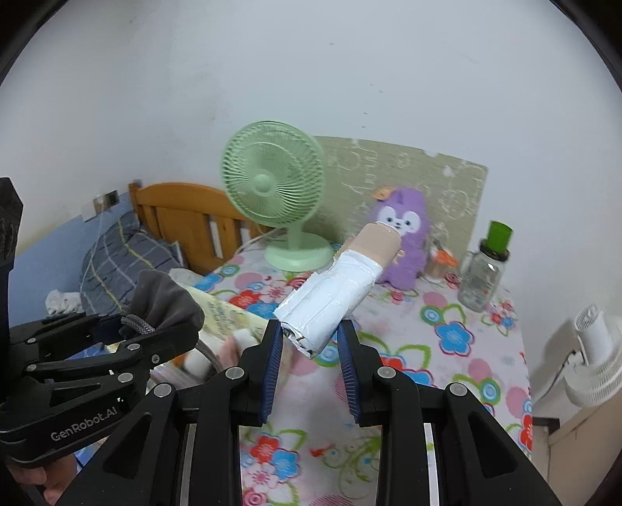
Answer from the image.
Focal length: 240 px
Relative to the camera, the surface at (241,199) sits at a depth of 44.3 centimetres.
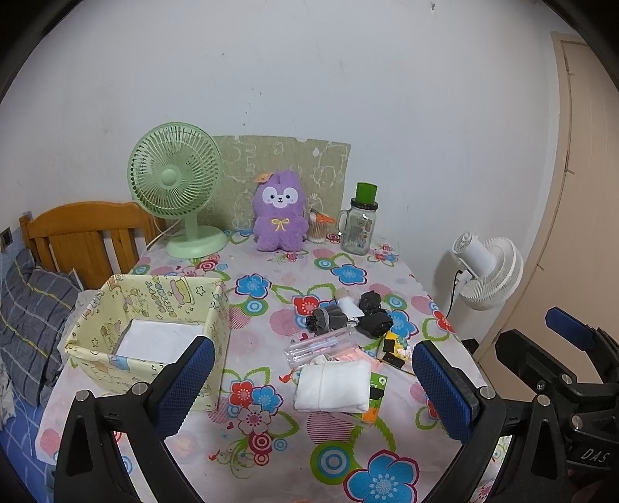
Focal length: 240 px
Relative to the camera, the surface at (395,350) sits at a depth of 32.1 centimetres.
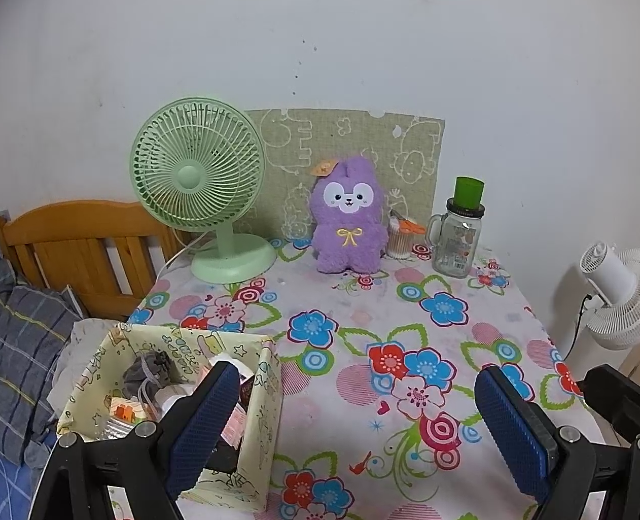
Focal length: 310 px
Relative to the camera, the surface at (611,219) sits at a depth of 58.3 centimetres.
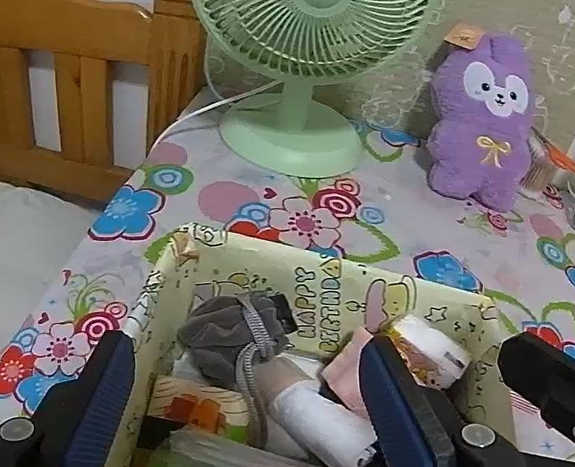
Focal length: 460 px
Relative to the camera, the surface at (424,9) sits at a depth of 36.7 centimetres.
